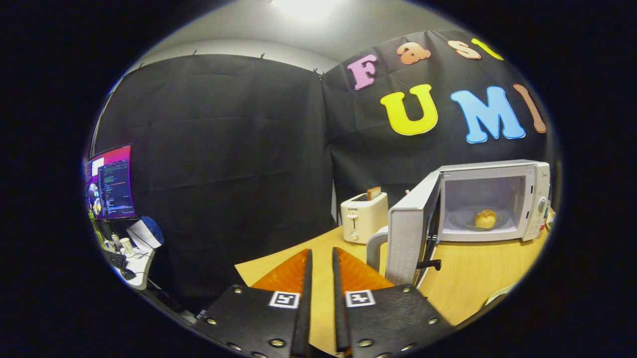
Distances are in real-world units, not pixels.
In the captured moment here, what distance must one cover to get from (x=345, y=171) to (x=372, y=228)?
58.5 centimetres

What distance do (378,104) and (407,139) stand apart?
0.295 metres

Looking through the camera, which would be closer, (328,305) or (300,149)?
(328,305)

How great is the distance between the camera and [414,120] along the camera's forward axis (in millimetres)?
640

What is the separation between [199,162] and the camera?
0.616m

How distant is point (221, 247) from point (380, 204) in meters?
0.777

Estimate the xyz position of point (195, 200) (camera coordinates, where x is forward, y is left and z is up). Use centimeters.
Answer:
(59.9, 60.5, -8.3)

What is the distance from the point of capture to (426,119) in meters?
0.592

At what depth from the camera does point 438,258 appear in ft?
0.983

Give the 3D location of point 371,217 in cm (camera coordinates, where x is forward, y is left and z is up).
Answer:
(47.4, -14.7, -11.2)

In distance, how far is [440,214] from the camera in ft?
1.117

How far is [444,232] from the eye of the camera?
337 mm

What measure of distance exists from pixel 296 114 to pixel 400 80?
0.682 metres

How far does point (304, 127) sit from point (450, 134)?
0.823 meters

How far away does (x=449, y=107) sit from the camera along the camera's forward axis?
1.580 ft

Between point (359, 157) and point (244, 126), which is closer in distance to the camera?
point (244, 126)

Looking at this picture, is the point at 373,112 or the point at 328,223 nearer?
the point at 373,112

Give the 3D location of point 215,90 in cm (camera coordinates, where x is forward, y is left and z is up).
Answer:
(62.1, 61.6, 62.3)

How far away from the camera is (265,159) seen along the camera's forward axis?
82.2 cm

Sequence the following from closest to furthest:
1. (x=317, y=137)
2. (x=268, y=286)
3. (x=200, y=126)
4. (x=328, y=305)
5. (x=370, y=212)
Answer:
(x=268, y=286)
(x=328, y=305)
(x=370, y=212)
(x=200, y=126)
(x=317, y=137)

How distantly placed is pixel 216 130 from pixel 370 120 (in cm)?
83.4

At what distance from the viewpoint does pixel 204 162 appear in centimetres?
63.2

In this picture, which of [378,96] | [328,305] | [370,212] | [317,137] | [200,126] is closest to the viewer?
[328,305]
